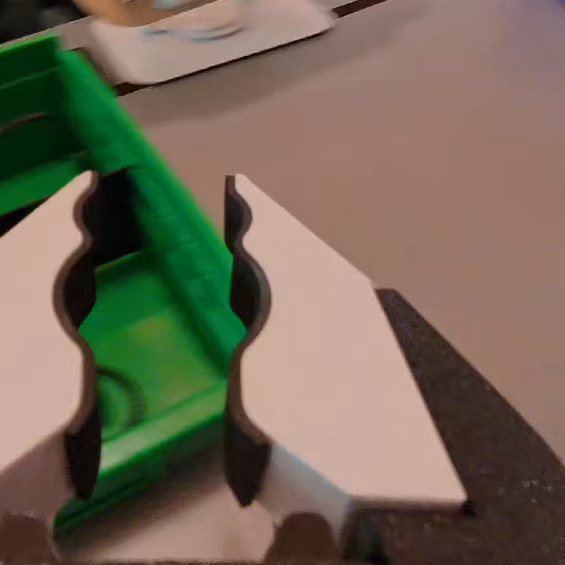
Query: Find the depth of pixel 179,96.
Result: 48 cm
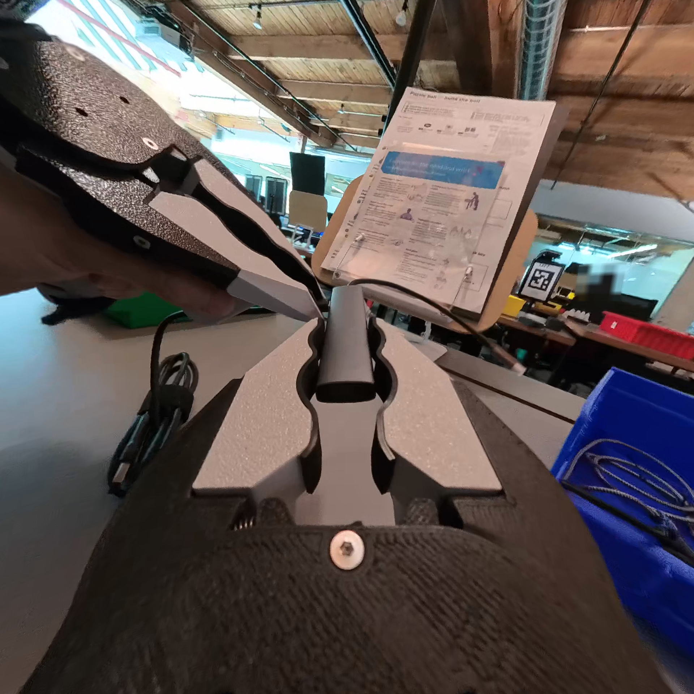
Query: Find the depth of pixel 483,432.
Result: 8 cm
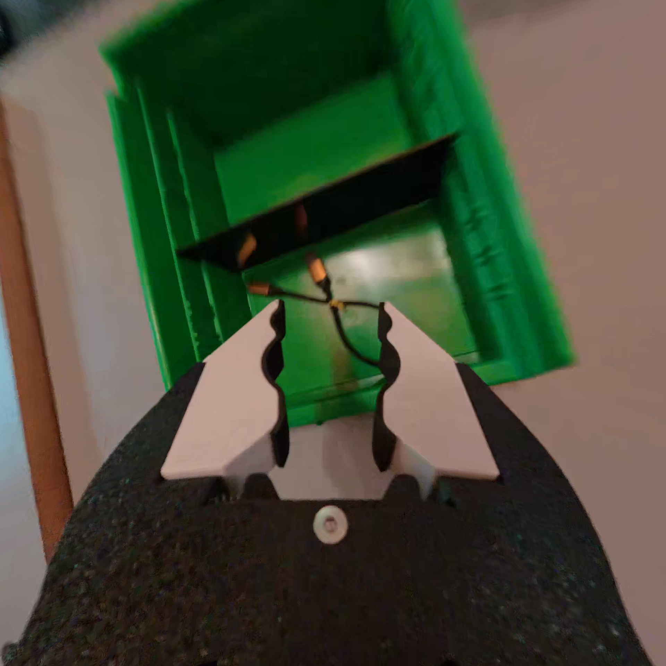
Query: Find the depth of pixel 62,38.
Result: 34 cm
